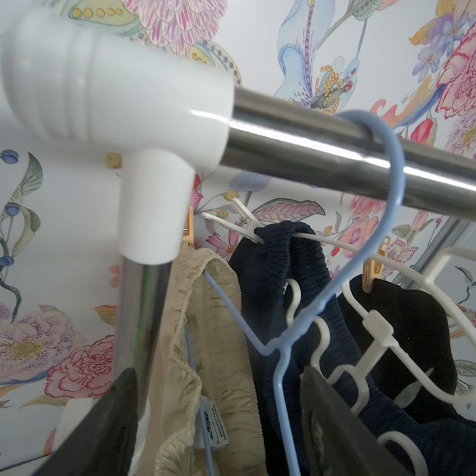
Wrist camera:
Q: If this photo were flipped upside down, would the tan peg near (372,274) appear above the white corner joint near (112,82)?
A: yes
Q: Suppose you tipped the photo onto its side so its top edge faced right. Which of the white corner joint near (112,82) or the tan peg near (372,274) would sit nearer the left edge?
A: the tan peg
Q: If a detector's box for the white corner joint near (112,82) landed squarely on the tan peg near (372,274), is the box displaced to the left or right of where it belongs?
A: right
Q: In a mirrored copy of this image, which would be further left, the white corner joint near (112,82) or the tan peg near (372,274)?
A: the tan peg
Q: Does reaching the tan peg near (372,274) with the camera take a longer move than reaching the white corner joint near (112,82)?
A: yes
